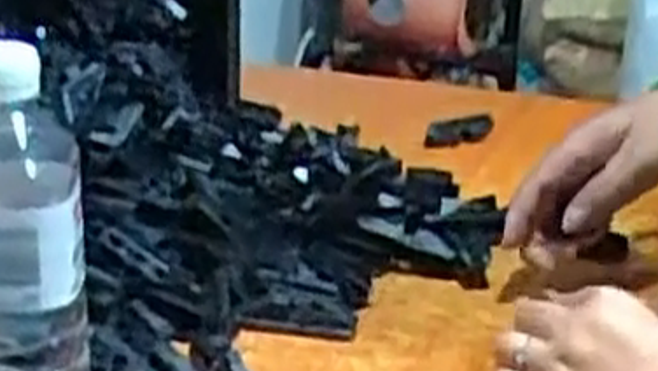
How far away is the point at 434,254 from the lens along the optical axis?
88.4 centimetres

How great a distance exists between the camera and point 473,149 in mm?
1214

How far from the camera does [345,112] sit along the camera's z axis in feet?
4.532

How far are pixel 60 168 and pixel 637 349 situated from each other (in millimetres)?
305

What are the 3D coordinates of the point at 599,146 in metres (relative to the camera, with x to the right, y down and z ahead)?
(0.181, -0.026, 0.854)

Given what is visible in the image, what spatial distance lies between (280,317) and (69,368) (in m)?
0.215

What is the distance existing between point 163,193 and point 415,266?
0.185m

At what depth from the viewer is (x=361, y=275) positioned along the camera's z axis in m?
0.851

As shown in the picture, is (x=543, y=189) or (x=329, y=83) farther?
(x=329, y=83)

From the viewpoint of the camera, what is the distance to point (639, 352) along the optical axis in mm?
653

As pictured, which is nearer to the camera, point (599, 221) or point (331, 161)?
point (599, 221)

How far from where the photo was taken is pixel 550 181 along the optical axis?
0.848 metres

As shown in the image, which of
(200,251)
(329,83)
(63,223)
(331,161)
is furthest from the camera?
(329,83)

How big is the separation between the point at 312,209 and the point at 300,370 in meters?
0.186

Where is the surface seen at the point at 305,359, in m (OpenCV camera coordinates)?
(-0.014, 0.102, 0.746)

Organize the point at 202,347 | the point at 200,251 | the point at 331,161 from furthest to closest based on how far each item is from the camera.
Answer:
the point at 331,161, the point at 200,251, the point at 202,347

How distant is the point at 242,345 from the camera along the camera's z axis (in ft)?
2.470

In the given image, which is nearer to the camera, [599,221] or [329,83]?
[599,221]

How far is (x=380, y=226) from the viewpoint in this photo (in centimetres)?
89.9

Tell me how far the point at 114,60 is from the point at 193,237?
0.305 metres

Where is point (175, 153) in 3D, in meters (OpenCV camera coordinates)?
(-0.115, -0.024, 0.959)

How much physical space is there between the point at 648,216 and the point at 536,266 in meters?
0.183

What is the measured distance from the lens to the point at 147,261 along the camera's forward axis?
82.9cm
